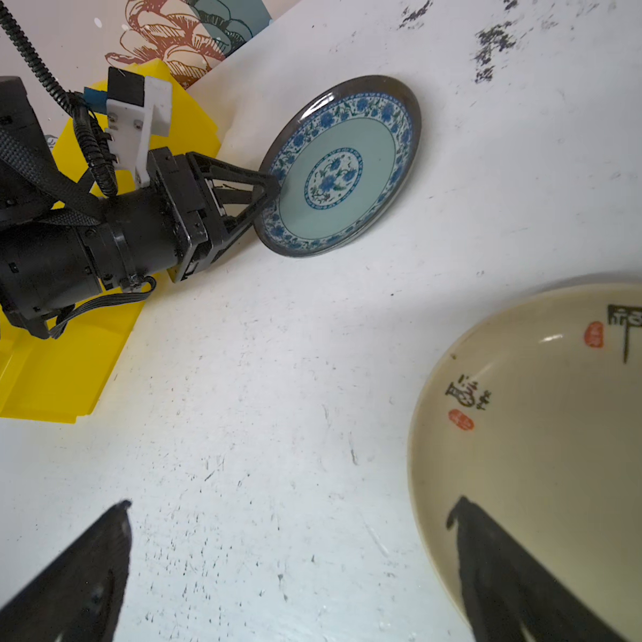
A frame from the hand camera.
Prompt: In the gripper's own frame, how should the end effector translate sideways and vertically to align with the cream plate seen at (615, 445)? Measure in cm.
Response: You'd move 13.4 centimeters right and 2.5 centimeters down.

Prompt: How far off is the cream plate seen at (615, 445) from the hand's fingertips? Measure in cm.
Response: Looks like 14.6 centimeters.

